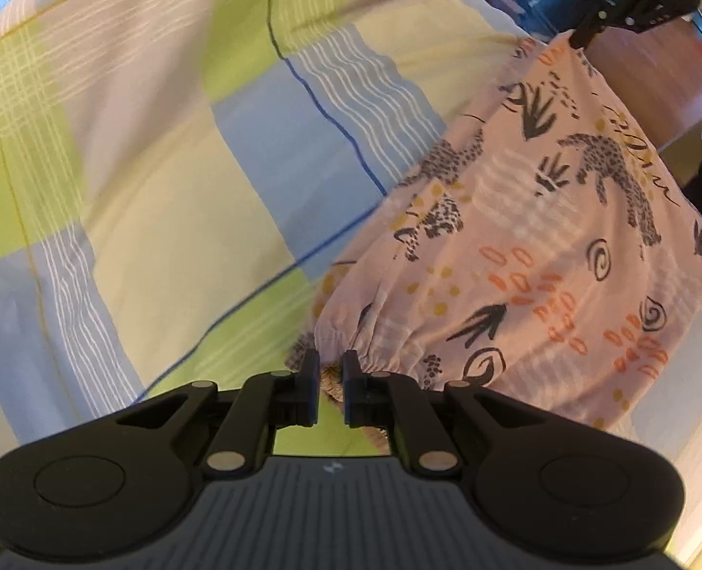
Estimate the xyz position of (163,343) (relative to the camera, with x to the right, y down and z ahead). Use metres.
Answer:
(-0.132, 0.043, 0.228)

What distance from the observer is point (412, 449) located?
65 mm

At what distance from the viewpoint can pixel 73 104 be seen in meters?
0.175

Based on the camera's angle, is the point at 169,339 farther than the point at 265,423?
Yes

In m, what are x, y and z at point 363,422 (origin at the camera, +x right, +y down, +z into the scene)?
(0.004, 0.040, 0.098)

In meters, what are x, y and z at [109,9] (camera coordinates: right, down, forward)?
(-0.163, -0.188, 0.148)

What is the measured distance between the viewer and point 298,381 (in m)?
0.102

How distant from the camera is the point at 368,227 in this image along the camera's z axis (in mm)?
234

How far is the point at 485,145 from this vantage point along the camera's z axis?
0.220 metres

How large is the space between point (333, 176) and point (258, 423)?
201mm

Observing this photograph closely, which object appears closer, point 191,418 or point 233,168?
point 191,418

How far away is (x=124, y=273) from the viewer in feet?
0.770

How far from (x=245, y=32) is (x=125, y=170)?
0.149 metres

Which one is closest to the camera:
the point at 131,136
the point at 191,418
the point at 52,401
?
the point at 191,418

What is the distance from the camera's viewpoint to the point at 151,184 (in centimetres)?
24.3

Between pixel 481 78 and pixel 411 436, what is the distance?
0.947 feet

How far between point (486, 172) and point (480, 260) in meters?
0.061

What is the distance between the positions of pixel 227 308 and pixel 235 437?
0.176 meters

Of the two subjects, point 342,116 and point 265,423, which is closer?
point 265,423

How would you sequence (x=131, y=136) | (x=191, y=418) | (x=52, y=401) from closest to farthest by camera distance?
(x=191, y=418) → (x=52, y=401) → (x=131, y=136)

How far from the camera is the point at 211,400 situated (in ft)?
0.272

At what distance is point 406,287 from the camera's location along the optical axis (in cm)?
19.4

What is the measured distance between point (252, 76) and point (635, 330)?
1.190 feet
